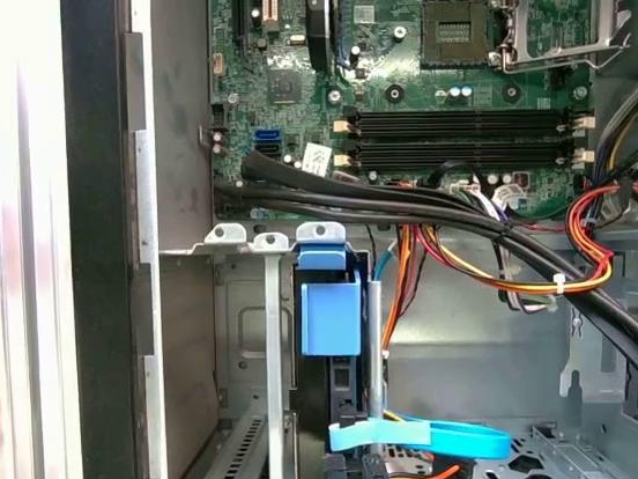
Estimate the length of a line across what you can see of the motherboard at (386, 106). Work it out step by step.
Actual span ≈ 24.1 cm
Endpoints: (213, 105), (589, 108)
Span in pixels = sqrt((589 - 213)^2 + (108 - 105)^2) = 376 px
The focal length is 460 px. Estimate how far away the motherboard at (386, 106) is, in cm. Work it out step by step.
Depth = focal length * actual span / span in pixels = 460 * 24.1 / 376 = 29.5 cm
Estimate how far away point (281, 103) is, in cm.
29.7
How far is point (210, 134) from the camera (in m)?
0.30
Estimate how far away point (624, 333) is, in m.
0.21
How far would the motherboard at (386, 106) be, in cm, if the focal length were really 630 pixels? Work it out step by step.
Depth = focal length * actual span / span in pixels = 630 * 24.1 / 376 = 40.4 cm
